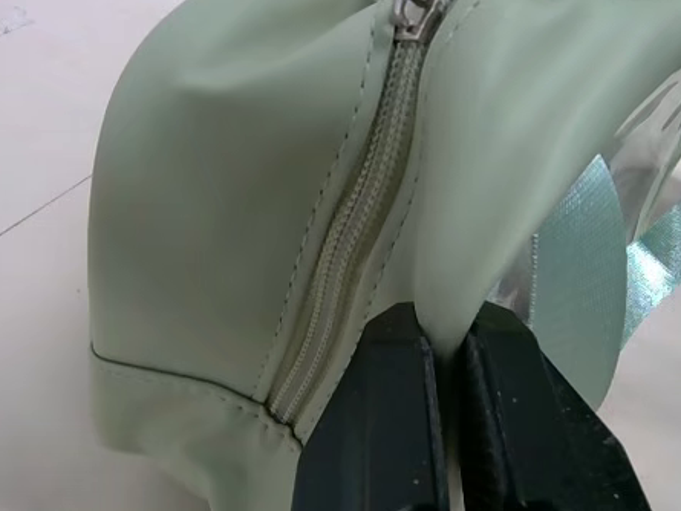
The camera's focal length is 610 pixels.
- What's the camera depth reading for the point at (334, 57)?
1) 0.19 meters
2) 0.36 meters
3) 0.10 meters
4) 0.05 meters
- 3
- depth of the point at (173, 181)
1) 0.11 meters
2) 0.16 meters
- 1
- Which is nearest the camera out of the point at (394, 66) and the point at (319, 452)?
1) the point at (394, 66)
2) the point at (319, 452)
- 2
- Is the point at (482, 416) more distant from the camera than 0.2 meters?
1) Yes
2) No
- 2
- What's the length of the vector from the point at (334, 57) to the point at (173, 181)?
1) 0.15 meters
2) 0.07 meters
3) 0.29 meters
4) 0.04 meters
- 4
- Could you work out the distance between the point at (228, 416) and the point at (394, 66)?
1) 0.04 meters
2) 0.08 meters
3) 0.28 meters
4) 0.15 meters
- 2
